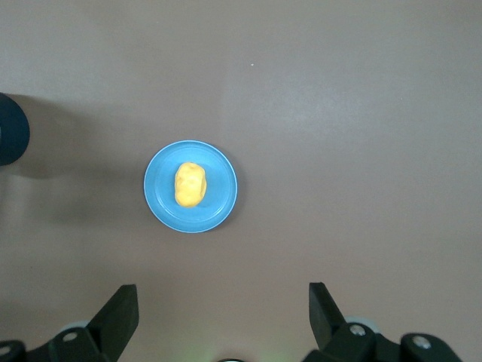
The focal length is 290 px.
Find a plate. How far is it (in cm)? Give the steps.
Position in the image: (201, 218)
Opposite edges: (144, 186), (236, 186)
Size in the image = 236 - 144 = 92 px
Real size: about 19.9 cm
Distance from the camera = focal length * real size / size in the image = 290 * 19.9 / 92 = 62.7 cm
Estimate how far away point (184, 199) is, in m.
0.59
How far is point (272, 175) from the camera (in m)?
0.63
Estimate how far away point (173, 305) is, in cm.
69.2
